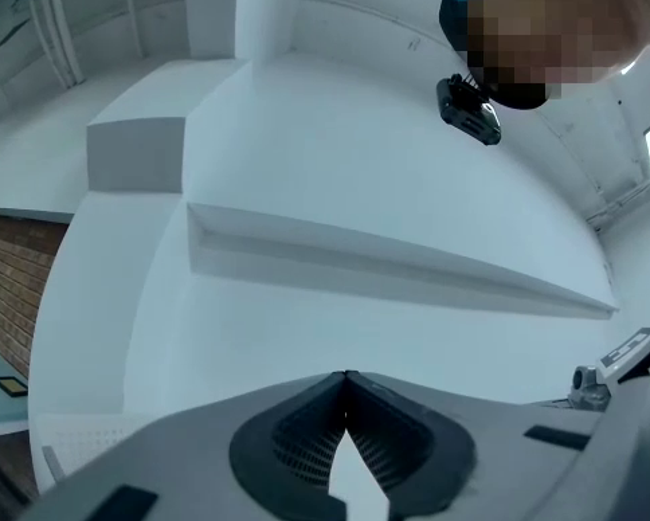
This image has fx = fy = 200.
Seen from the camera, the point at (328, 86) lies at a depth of 37.0 inches.
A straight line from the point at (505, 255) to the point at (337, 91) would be 45.8 inches long.
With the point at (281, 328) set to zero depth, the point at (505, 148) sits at 30.0 inches.
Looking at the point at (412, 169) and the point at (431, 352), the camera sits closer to the point at (431, 352).
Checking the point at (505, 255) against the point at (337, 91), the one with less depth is the point at (505, 255).
